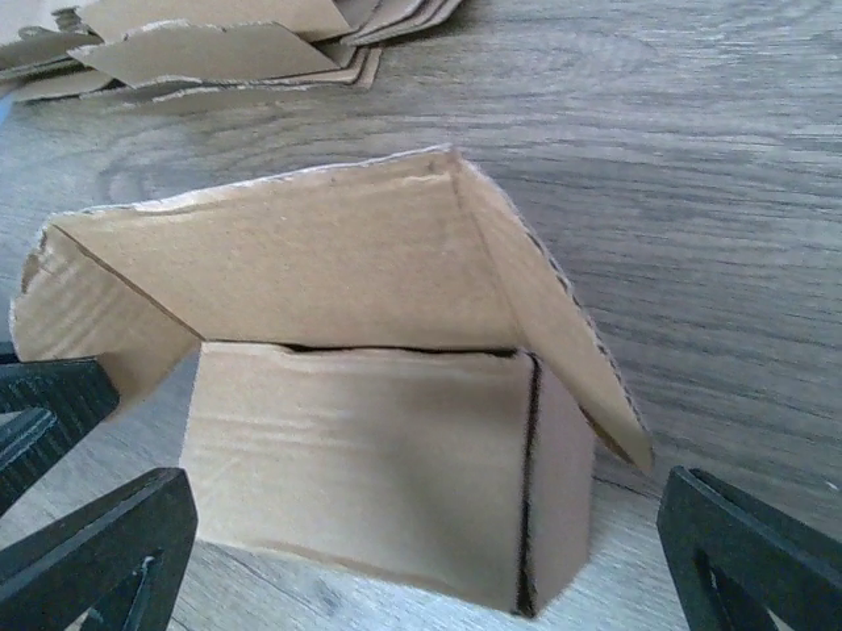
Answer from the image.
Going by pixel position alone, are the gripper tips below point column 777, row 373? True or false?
True.
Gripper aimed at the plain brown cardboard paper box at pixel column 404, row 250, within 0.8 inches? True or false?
False.
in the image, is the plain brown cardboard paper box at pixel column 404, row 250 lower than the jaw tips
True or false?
False.
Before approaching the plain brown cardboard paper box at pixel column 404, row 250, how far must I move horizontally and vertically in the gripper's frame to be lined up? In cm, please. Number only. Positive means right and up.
-0.5, 4.0
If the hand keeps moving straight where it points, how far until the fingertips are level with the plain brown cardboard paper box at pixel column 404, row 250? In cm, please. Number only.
2.7
